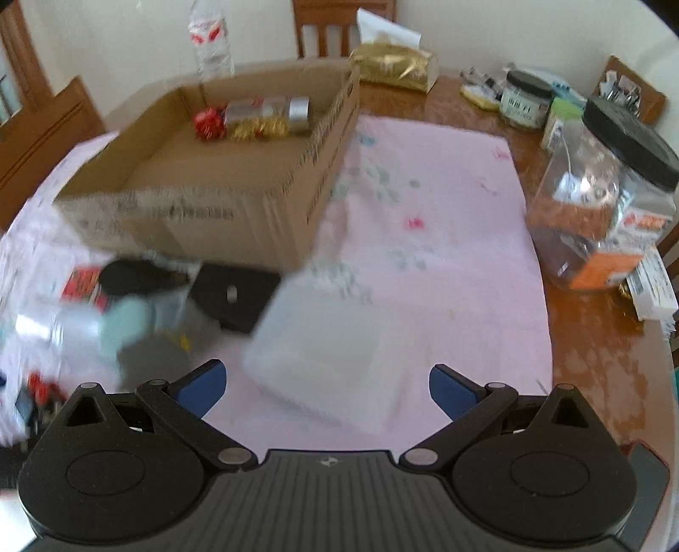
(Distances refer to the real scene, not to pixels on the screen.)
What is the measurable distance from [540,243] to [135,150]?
0.440 m

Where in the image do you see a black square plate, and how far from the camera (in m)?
[238,297], 0.217 m

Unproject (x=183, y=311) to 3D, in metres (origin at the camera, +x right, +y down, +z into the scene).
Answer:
(-0.087, 0.012, 0.176)

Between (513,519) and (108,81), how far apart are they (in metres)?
2.028

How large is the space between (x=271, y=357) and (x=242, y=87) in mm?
337

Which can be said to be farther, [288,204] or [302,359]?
[302,359]

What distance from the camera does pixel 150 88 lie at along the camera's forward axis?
0.567 m

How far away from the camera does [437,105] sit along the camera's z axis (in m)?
0.381

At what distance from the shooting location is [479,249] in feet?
0.771

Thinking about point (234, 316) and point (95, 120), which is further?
point (95, 120)

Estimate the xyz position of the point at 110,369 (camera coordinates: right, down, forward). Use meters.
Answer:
(-0.170, 0.061, 0.199)

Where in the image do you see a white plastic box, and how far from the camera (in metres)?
[326, 364], 0.195 metres

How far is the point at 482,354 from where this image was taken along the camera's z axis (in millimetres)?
189

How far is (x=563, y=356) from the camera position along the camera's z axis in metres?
0.181

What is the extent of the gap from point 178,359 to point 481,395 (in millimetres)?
156

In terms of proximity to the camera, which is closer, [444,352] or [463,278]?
[444,352]

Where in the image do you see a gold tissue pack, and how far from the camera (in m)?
[392,68], 0.391 m

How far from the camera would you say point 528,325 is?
19.6cm

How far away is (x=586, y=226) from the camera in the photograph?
0.600 feet

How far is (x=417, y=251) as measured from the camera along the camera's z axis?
23.7 cm
